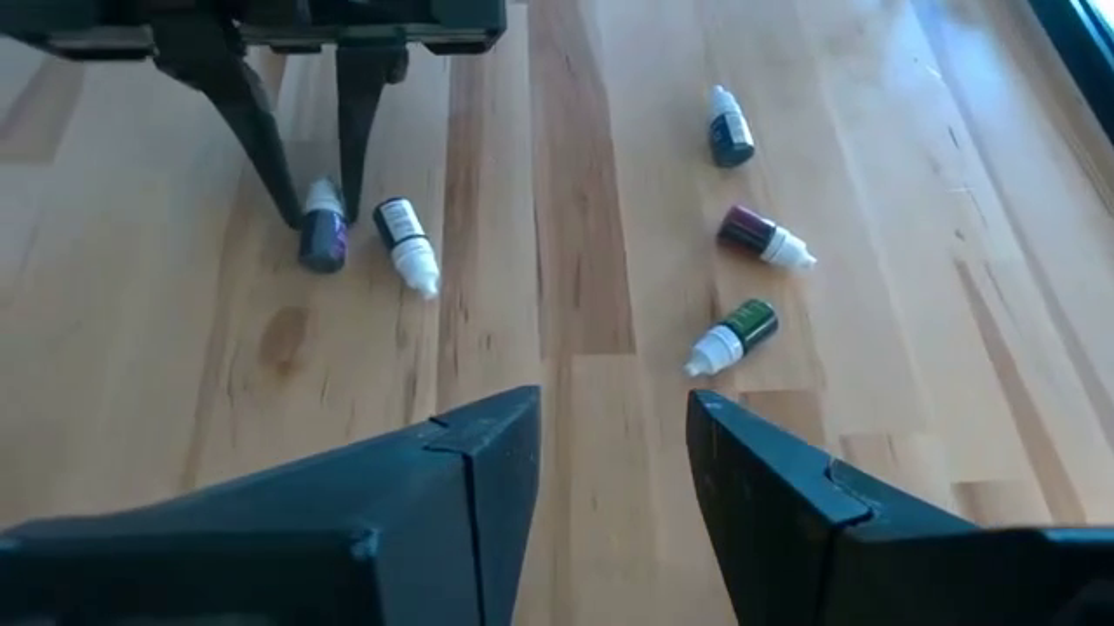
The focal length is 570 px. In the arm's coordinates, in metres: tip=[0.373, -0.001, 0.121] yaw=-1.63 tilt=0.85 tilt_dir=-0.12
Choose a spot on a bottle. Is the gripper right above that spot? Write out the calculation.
Bottle: at (749, 327)
Where the gripper would land: (570, 513)
Error right in the image ≈ 0.078 m
Error up in the image ≈ 0.077 m
Image right, in the arm's axes = (cos(yaw), sin(yaw)) = (cos(-1.63), sin(-1.63)) = (-0.059, -0.998)
Image up, in the arm's axes = (-sin(yaw), cos(yaw)) = (0.998, -0.059)
Move = error right × image right + error up × image up = 0.078 × (-0.059, -0.998) + 0.077 × (0.998, -0.059) = (0.072, -0.082) m
Target = tip + move = (0.373, -0.001) + (0.072, -0.082) = (0.445, -0.083) m
Length of the move = √(0.072² + (-0.082)²) = 0.109 m
Lined up (within 0.02 m)? 0.109 ≥ 0.02, so no
